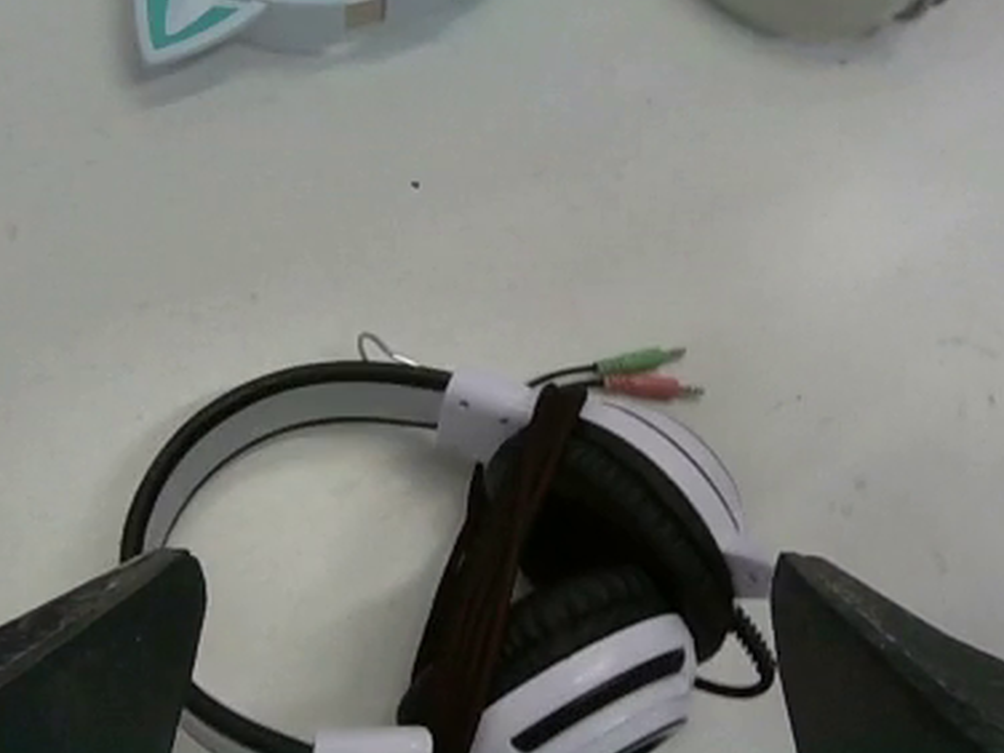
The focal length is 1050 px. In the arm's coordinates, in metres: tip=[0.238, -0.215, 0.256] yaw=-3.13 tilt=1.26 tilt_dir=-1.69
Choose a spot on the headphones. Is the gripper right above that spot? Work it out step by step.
Headphones: at (580, 610)
Going straight down, the gripper lands at: (251, 732)
Gap right in the image ≈ 0.080 m
Gap up in the image ≈ 0.029 m
Image right, in the arm's axes = (cos(yaw), sin(yaw)) = (cos(-3.13), sin(-3.13)) = (-1.000, -0.012)
Image up, in the arm's axes = (-sin(yaw), cos(yaw)) = (0.012, -1.000)
Move = gap right × image right + gap up × image up = 0.080 × (-1.000, -0.012) + 0.029 × (0.012, -1.000) = (-0.080, -0.030) m
New position = tip + move = (0.238, -0.215) + (-0.080, -0.030) = (0.158, -0.245) m
Length of the move = √((-0.080)² + (-0.030)²) = 0.085 m
Lined up (within 0.02 m)? 0.085 ≥ 0.02, so no
